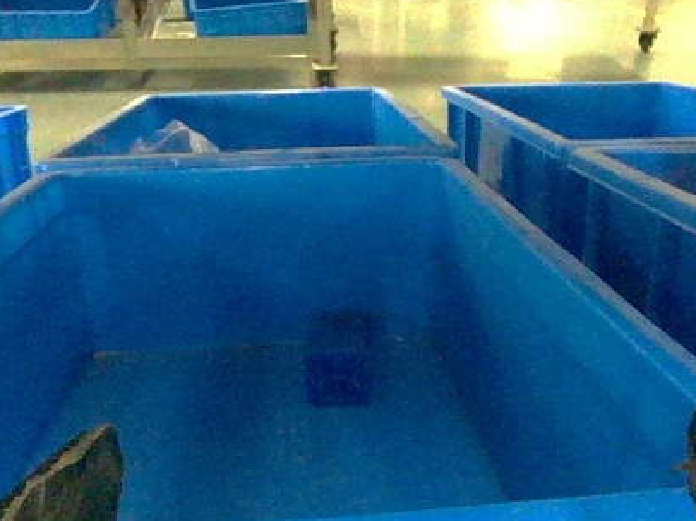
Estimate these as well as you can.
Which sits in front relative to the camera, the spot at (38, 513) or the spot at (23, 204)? The spot at (38, 513)
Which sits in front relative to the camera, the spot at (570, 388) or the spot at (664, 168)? The spot at (570, 388)
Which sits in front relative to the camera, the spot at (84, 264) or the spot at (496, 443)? The spot at (496, 443)
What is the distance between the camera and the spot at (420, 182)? Around 54.9cm
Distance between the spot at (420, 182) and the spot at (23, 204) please Around 28.7cm
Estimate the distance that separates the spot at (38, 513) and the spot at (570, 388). Around 25.8cm
